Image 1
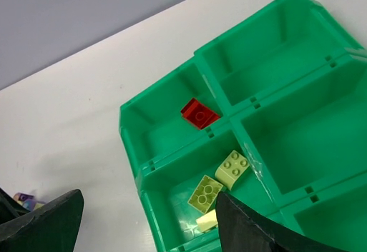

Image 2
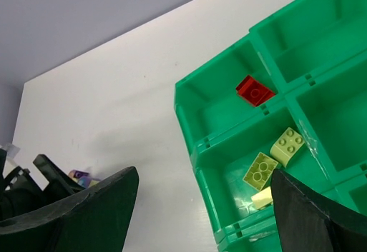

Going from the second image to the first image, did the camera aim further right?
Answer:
Yes.
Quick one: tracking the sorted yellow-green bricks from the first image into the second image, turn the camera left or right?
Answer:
Right.
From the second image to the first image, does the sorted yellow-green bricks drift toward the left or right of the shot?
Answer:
Left.
